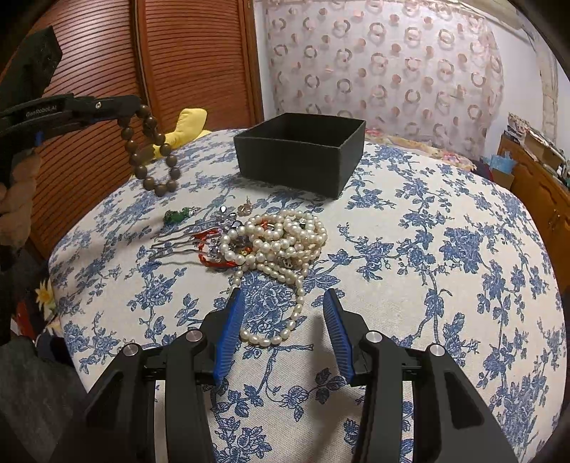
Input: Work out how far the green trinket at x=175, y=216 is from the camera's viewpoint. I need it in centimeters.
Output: 21.8 centimeters
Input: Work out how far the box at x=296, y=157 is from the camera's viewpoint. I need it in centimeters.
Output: 21.2 centimeters
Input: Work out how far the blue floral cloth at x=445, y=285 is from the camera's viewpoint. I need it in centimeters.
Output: 13.4 centimeters
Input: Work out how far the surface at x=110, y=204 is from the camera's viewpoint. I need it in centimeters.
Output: 28.0 centimeters
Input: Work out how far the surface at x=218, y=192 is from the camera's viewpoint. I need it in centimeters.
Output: 25.4 centimeters
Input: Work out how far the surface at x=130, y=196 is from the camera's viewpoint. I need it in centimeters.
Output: 28.7 centimeters
